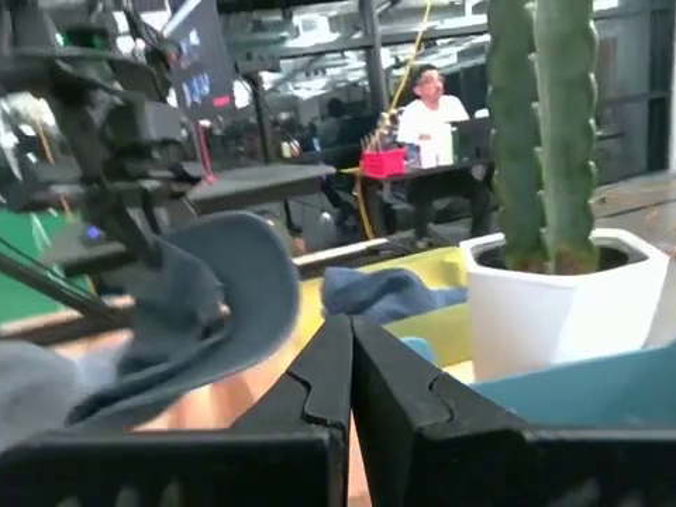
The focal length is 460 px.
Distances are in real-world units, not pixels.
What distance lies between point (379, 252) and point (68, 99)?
0.615 m

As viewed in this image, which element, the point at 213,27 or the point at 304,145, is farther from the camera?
the point at 304,145

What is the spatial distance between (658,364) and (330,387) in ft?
1.139

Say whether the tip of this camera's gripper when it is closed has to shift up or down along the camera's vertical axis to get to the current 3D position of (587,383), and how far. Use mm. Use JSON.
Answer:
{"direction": "down", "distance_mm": 71}

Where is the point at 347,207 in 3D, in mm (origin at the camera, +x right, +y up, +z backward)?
(66, 357, -3588)

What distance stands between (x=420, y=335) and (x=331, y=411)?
41.1cm

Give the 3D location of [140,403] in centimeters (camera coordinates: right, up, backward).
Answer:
(-13.8, -10.5, -30.9)

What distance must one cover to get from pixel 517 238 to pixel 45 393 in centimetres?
46.5

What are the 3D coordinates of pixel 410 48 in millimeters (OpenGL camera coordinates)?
(601, 1717, -3863)

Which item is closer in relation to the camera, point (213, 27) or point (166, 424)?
point (166, 424)

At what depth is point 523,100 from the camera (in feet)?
1.068

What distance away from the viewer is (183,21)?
57.90 inches

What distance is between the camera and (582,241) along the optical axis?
0.346 meters

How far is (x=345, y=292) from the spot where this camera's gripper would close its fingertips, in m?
0.427

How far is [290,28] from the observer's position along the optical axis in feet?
12.483

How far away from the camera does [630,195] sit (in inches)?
176.62

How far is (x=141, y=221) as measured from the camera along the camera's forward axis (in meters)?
0.396

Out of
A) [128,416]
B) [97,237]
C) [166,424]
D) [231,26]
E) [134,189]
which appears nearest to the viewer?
[128,416]

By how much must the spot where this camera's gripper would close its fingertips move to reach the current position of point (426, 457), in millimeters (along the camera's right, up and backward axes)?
(7, -6, 53)

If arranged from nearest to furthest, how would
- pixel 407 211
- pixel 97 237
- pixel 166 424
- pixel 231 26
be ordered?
pixel 166 424
pixel 97 237
pixel 407 211
pixel 231 26

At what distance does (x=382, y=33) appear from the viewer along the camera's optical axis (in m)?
3.891

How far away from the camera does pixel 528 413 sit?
0.321 meters

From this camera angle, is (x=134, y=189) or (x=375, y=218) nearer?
(x=134, y=189)

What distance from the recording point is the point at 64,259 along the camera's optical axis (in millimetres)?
1084

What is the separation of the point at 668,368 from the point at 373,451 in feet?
1.106

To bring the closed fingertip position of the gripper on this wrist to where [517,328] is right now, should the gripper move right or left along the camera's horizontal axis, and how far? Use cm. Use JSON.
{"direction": "right", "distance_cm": 12.4}

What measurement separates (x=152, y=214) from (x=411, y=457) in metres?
0.398
